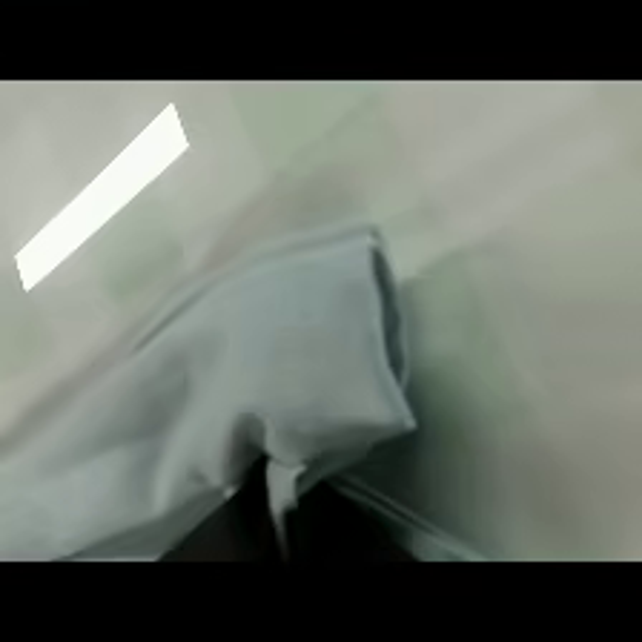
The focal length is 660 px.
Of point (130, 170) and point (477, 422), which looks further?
point (130, 170)

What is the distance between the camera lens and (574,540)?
0.447 feet

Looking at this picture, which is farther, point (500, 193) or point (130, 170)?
point (130, 170)

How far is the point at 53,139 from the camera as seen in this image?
0.763 feet

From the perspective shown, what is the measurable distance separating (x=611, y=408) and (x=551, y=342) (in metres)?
0.02

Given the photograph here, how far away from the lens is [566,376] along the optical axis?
135 millimetres

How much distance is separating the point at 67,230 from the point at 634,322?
183 millimetres

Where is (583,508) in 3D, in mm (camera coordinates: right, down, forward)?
(62, 31, 135)

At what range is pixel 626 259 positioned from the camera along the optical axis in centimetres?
12.5

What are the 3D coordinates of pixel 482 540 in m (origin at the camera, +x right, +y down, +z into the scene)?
(0.047, 0.042, 0.153)

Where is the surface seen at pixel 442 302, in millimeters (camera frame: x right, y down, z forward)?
(38, -13, 151)

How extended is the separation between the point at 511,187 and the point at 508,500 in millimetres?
69

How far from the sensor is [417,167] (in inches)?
5.94

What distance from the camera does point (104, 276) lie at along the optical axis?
0.23 meters

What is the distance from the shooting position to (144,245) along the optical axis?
0.700 ft

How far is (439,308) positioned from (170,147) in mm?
99

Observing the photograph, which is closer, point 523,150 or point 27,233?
point 523,150

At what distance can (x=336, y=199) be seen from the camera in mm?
166

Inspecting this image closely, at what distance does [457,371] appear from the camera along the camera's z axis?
154mm

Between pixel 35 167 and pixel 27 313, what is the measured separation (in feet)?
0.18

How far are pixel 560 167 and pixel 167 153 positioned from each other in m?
0.12
